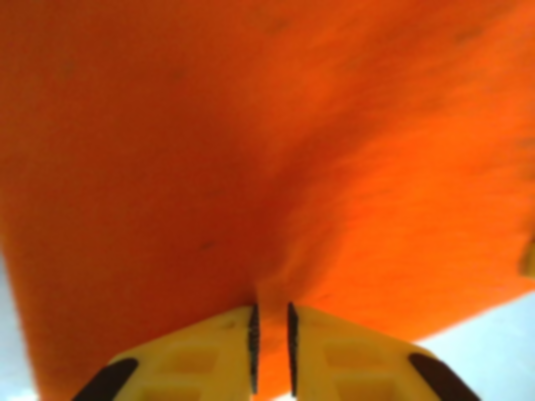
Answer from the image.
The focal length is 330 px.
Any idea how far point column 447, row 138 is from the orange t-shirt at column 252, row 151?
6.6 cm
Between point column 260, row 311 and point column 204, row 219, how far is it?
3.7 cm
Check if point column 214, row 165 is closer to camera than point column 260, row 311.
yes
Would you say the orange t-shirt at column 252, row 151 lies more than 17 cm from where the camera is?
no
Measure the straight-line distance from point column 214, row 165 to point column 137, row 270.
3.4 cm
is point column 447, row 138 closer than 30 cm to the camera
yes
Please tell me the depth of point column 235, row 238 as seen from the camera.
9.2 cm
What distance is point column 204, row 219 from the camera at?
8.6 cm
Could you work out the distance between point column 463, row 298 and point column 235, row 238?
10.6 cm
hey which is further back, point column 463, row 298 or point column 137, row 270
point column 463, row 298
